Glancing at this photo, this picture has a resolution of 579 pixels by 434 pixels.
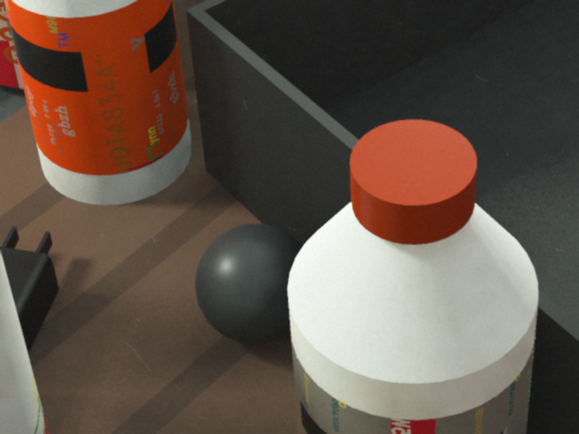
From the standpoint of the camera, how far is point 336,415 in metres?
0.39

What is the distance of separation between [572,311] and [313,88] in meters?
0.14

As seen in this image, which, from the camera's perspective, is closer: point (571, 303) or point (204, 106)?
point (571, 303)

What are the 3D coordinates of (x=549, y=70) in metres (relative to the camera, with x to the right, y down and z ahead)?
(0.102, -0.058, 0.601)

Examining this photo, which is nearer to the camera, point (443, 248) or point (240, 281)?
point (443, 248)

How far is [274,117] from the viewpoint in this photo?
1.649ft

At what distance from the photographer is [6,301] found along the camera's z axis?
417 millimetres

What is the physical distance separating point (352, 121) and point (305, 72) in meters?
0.03

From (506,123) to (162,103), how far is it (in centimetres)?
13.3

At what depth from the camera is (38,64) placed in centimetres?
52.4

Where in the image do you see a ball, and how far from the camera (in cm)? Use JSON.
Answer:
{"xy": [248, 283], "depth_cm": 48.4}

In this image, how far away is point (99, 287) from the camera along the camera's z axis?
0.53m

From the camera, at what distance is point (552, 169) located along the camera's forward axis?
56.1cm

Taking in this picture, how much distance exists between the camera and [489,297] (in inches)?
14.63

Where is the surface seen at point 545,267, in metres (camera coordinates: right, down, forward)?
(0.088, 0.017, 0.526)

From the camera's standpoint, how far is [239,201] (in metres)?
0.56

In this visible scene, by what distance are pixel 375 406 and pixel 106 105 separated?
0.19m

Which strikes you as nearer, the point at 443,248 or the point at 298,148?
the point at 443,248
